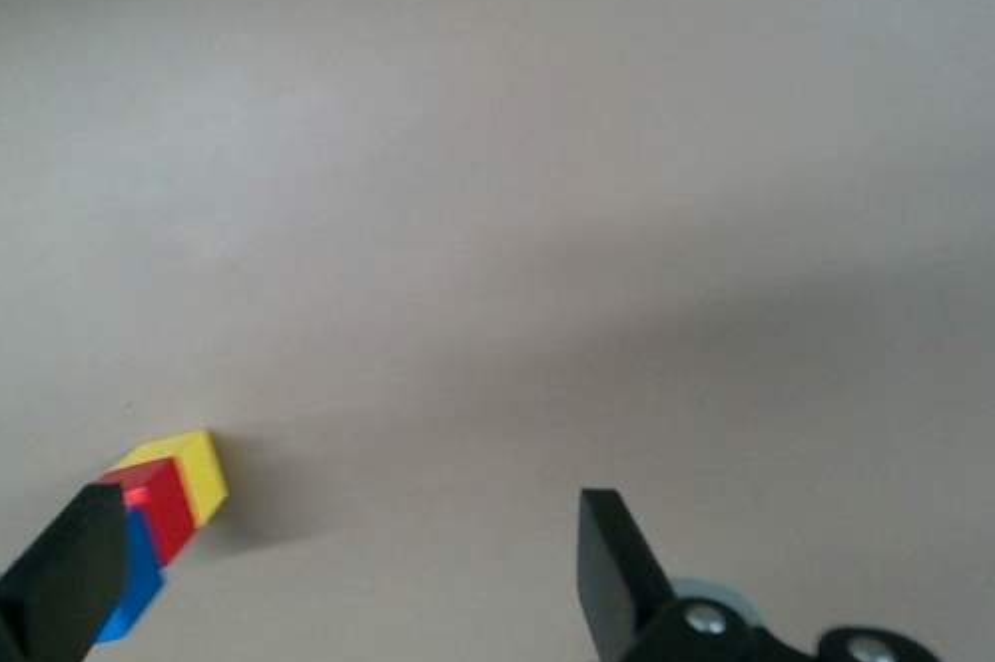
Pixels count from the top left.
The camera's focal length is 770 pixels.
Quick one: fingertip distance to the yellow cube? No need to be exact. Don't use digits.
Thirty-seven centimetres.

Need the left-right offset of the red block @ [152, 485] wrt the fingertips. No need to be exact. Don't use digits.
Left: thirteen centimetres.

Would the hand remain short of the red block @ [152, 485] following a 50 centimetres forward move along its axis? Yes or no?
No.

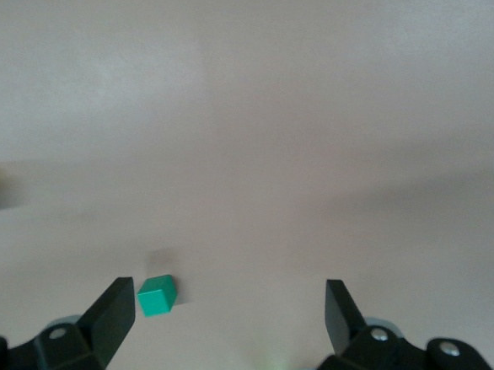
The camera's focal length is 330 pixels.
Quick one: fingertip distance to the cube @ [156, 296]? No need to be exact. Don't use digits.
Forty-five centimetres.

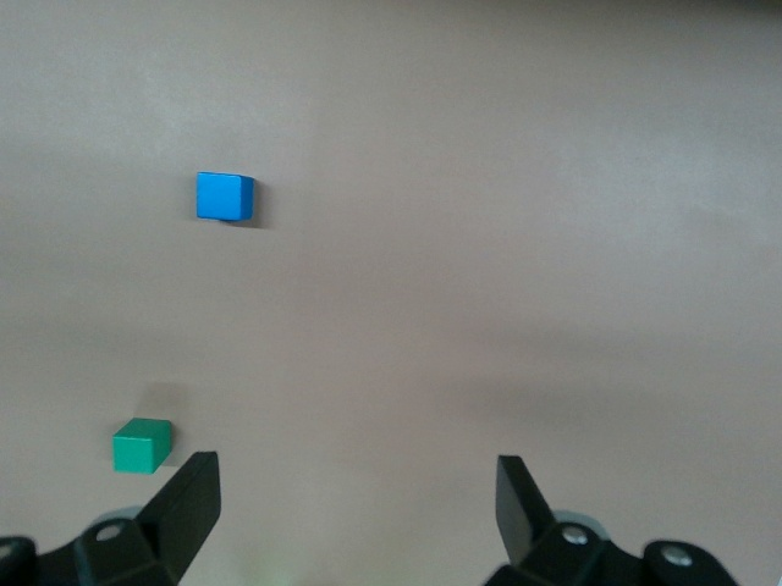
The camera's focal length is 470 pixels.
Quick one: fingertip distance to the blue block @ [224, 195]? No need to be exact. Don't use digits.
Forty-two centimetres.

